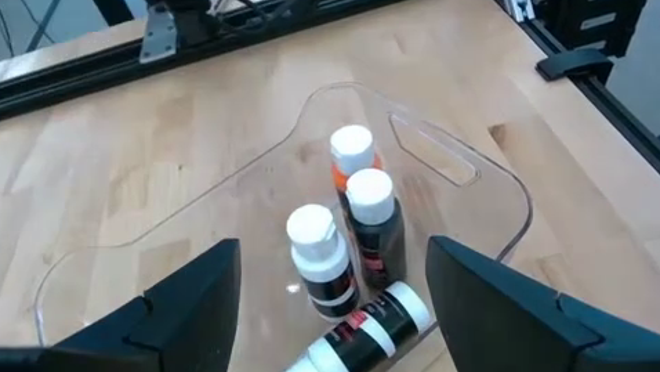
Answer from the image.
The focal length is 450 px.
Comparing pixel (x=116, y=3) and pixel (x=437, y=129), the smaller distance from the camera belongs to pixel (x=437, y=129).
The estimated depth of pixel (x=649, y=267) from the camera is 0.302 m.
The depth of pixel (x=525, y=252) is 0.323 m.
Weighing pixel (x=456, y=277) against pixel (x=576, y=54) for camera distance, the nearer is pixel (x=456, y=277).
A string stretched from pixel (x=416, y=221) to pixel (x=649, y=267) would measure 0.148 m.
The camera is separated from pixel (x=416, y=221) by 0.355 m.
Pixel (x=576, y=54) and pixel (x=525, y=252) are 0.217 m apart.
